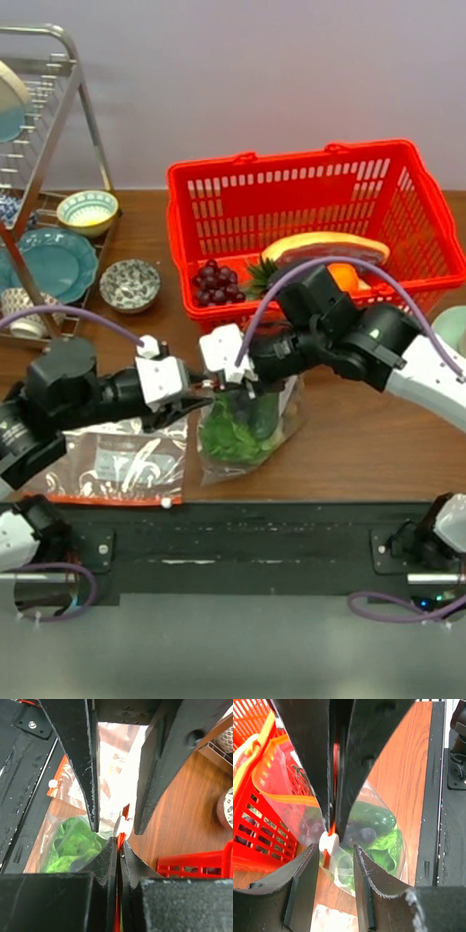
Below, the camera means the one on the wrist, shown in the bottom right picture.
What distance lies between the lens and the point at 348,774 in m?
0.10

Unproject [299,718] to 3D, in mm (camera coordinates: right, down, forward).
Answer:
(-20, -38, 74)

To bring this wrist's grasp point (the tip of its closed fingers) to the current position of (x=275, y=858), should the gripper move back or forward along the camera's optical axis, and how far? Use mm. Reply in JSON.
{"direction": "forward", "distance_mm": 174}

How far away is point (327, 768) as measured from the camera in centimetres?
10.0

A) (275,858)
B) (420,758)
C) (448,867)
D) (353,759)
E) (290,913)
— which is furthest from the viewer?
(420,758)

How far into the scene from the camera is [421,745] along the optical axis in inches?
20.05

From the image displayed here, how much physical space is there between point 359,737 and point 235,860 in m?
0.23

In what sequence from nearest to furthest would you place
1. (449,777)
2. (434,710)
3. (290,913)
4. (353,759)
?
(290,913) < (353,759) < (449,777) < (434,710)

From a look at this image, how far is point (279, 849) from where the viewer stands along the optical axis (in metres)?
0.34

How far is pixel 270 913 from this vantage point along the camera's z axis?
5.0 cm

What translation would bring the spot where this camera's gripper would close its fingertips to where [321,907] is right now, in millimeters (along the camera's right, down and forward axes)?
(-44, 150, 211)

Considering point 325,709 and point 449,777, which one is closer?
point 325,709

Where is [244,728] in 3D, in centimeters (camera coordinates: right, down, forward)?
(-30.7, -25.4, 54.3)

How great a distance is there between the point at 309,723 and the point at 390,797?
38.9cm

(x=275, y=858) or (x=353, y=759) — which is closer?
(x=353, y=759)

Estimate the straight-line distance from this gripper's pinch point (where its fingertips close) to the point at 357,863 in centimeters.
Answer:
4.4

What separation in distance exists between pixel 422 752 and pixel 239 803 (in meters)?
0.45

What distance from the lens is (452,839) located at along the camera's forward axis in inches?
14.81

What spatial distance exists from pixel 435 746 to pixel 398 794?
17.9cm

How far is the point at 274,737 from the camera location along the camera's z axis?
27.6 cm

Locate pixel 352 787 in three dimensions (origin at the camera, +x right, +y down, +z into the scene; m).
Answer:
(0.002, -0.017, 0.112)

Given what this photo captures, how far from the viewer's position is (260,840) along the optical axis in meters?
0.28

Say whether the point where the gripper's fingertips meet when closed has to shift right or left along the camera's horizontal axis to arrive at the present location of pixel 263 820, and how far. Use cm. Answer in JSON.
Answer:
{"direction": "left", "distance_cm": 12.3}

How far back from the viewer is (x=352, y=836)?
0.19m

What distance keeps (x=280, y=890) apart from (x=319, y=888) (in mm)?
338

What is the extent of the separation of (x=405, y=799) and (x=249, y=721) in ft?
1.56

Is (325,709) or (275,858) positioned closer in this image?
(325,709)
